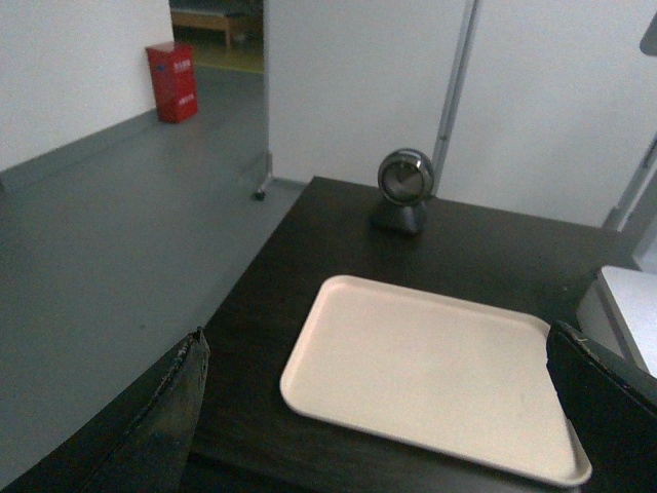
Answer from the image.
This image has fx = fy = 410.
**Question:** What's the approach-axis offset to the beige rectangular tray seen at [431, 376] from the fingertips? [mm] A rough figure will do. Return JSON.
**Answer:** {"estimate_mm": 248}

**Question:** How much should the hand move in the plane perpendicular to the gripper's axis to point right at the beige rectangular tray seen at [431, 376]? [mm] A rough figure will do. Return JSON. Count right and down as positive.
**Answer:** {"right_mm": 96, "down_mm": 277}

